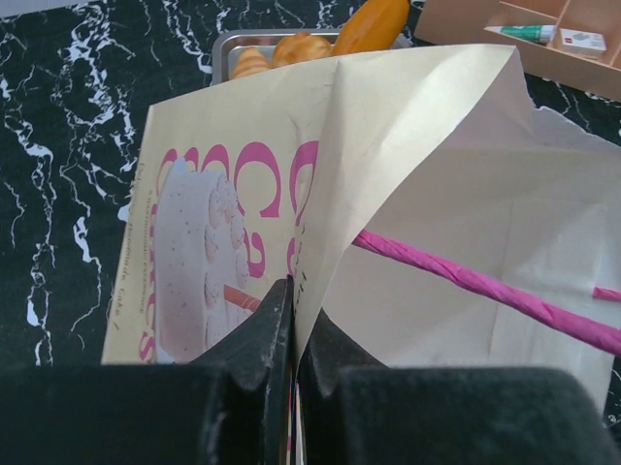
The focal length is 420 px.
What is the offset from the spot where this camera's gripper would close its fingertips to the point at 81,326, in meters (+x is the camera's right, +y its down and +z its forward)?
(-0.206, 0.067, 0.229)

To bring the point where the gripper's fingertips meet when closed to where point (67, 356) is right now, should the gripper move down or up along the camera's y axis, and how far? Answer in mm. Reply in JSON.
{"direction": "down", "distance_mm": 91}

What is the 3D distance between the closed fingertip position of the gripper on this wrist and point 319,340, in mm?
57

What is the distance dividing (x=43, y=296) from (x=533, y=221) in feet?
1.342

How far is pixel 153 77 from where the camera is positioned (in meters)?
0.512

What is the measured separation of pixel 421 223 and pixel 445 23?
44.6 cm

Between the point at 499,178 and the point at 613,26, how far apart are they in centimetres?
50.0

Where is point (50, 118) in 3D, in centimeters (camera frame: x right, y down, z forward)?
(-29.9, -13.2, 47.3)

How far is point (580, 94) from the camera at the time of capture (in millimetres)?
558

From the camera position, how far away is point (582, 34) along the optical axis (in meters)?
0.543

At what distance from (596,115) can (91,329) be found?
2.096ft

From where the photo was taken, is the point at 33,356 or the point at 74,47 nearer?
the point at 33,356

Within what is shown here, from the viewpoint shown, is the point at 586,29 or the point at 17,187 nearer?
the point at 17,187

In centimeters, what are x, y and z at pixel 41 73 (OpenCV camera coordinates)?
(-32.9, -19.5, 50.0)

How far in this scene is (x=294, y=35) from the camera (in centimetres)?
50.1

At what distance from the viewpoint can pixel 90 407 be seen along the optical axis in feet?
0.103

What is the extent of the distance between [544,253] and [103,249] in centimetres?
38.2

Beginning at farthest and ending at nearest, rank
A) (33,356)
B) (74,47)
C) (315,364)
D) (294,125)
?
1. (74,47)
2. (33,356)
3. (294,125)
4. (315,364)

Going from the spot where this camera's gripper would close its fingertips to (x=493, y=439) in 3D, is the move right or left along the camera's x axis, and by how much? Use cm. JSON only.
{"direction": "right", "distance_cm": 2.0}

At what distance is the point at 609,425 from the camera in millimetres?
32

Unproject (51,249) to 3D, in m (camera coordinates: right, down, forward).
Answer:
(-0.257, 0.017, 0.407)

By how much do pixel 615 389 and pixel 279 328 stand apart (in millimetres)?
439

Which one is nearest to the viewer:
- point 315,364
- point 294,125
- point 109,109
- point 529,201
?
point 315,364

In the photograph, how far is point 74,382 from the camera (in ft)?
0.107

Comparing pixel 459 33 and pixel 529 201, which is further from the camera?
pixel 459 33

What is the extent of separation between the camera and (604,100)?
55.6 centimetres

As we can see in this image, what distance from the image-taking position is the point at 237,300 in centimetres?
15.6
